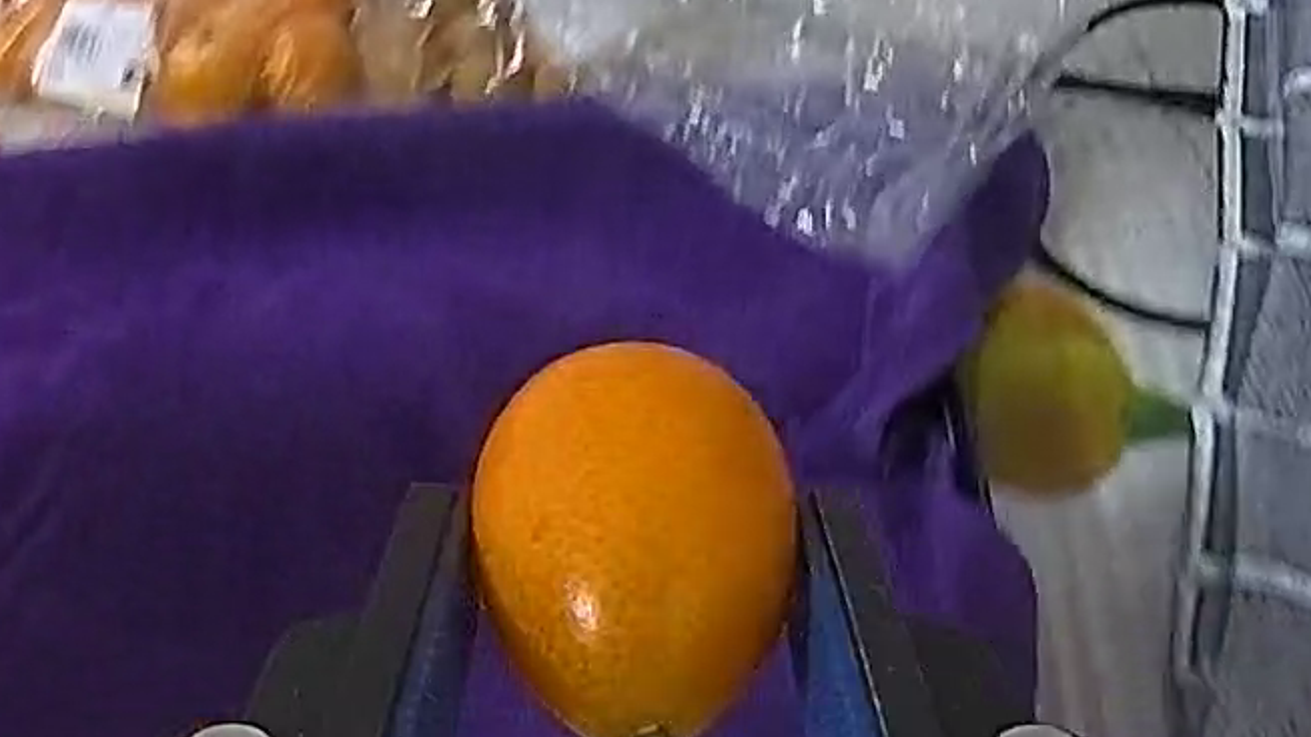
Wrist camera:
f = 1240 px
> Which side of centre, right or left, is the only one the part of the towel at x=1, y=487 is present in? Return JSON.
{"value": "left"}
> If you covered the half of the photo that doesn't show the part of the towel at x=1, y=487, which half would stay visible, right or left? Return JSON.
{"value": "left"}
